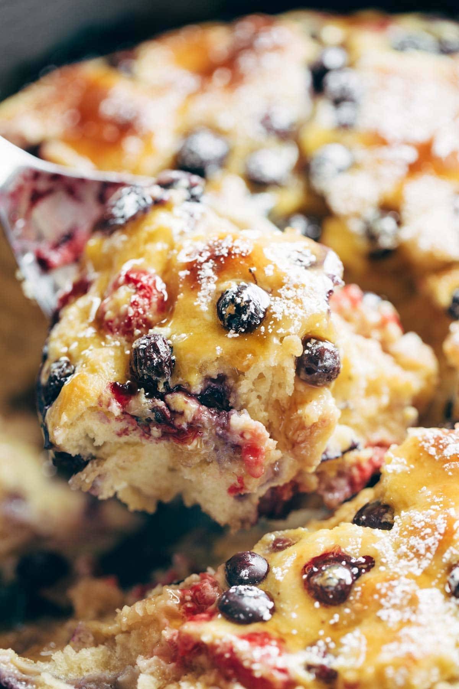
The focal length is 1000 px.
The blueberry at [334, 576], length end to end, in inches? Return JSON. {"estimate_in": 0.6}
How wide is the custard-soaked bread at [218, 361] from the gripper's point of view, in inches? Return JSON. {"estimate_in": 3.4}
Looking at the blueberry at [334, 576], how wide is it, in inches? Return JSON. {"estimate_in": 0.4}
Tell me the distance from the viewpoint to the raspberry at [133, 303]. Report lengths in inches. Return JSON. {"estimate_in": 8.8}
